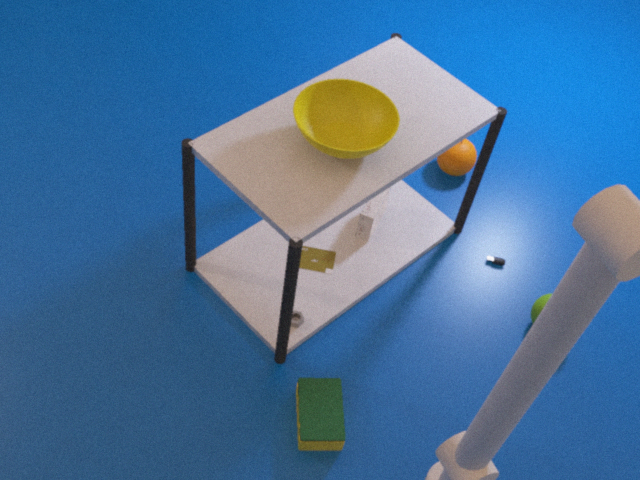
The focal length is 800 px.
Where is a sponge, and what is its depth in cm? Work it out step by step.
Position in the image: (320, 414)
Edges: (319, 378), (322, 450)
Apparent size = √((322 - 319)² + (450 - 378)²) = 72 px
True size ≈ 11.5 cm
Depth = focal length · true size / apparent size = 800 · 11.5 / 72 = 127.8 cm
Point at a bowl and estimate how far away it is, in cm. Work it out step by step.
Position in the image: (345, 117)
Edges: (295, 119), (399, 119)
Apparent size = 399 - 295 = 104 px
True size ≈ 16.2 cm
Depth = focal length · true size / apparent size = 800 · 16.2 / 104 = 124.6 cm
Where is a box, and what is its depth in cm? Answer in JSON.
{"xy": [372, 215], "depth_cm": 149.1}
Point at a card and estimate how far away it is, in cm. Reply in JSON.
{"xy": [317, 259], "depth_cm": 149.7}
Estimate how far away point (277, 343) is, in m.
1.320
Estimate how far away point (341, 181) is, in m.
1.212
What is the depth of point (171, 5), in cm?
197.5
